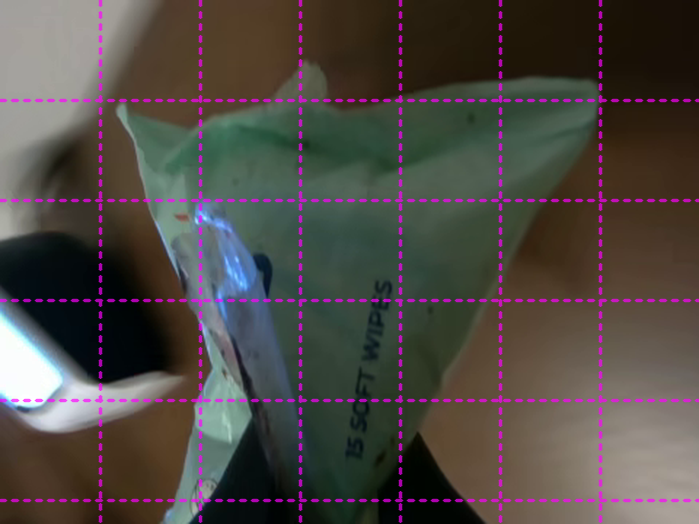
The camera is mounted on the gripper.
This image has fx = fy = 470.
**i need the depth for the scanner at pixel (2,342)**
Roughly 0.234 m from the viewpoint.

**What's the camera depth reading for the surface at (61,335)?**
I'd say 0.242 m.

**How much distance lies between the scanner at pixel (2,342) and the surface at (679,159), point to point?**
About 0.296 m, straight-line.

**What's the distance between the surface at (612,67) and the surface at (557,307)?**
Roughly 0.069 m in a straight line.

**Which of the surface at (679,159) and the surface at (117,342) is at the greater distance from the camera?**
That's the surface at (117,342).

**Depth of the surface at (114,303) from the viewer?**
0.276 m.

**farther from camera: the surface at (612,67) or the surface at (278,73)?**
The surface at (278,73) sits farther back.

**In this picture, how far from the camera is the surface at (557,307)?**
Somewhere near 0.149 m.

